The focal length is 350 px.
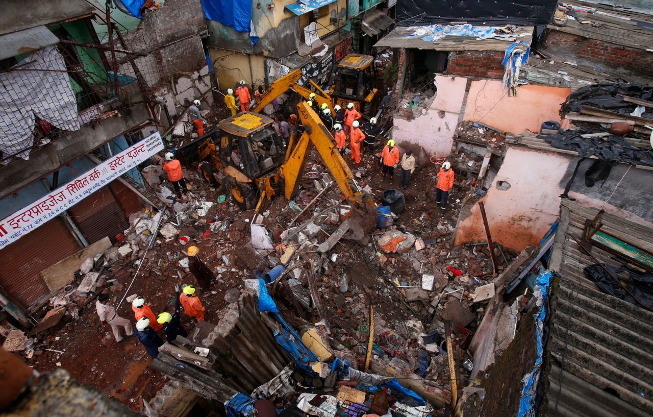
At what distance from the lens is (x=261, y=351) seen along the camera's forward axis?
5.44 metres

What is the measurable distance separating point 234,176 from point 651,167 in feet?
28.0

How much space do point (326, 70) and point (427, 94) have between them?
5.62m

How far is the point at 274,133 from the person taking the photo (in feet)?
30.2

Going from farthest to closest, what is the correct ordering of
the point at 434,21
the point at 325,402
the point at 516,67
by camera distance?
the point at 434,21 → the point at 516,67 → the point at 325,402

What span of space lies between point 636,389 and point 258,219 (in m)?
7.77

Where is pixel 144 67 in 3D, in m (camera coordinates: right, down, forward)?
(-6.22, -4.80, 12.10)

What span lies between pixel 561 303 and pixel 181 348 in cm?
483

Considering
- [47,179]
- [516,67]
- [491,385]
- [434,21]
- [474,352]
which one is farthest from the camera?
[434,21]

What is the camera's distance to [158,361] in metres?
4.78

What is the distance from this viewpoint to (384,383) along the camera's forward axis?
560 cm

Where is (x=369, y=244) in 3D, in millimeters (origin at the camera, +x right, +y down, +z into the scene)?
(1030, 864, 8586)

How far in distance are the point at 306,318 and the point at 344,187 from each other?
297 cm

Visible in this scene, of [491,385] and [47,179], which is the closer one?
[491,385]

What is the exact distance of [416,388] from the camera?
18.3ft

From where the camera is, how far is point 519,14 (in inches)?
448

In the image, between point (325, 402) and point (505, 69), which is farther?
point (505, 69)

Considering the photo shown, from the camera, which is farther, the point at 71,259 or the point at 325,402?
the point at 71,259

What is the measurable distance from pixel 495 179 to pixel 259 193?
5.75 metres

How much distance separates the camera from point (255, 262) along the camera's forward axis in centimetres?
850

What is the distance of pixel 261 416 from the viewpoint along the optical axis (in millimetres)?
4816

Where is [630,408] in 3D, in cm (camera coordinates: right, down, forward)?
(252, 166, 294)

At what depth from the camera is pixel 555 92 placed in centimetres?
929
